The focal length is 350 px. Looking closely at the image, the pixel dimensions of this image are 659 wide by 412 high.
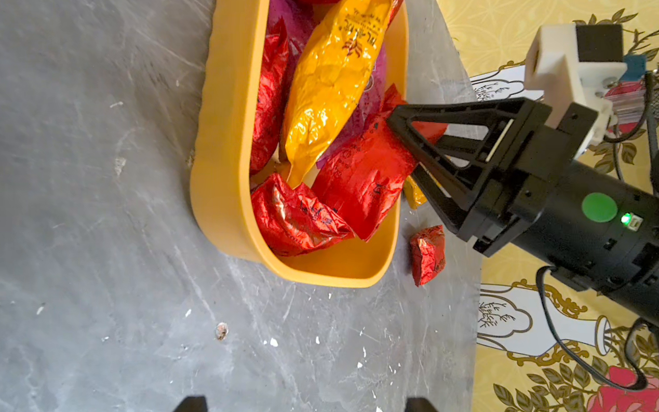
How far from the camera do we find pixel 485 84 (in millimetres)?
807

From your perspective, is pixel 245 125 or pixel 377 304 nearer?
pixel 245 125

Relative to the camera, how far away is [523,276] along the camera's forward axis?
785 millimetres

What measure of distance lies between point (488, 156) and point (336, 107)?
0.10 m

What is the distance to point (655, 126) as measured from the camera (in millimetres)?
741

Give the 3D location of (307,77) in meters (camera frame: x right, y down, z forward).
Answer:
(-0.012, -0.063, 0.185)

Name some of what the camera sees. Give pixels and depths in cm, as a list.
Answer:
- red tea bag (428, 253): 44.0 cm

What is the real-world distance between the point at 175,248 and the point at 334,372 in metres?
0.20

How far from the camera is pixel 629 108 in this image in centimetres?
77.2

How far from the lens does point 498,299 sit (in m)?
0.79

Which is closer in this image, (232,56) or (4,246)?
(4,246)

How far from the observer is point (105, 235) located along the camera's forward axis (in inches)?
6.45

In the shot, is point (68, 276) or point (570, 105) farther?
point (570, 105)

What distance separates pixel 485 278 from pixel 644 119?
16.23 inches

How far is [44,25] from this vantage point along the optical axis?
0.15 meters

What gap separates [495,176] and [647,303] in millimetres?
98

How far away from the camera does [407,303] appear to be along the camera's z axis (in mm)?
457

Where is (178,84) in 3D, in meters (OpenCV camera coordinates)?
(-0.090, -0.067, 0.201)
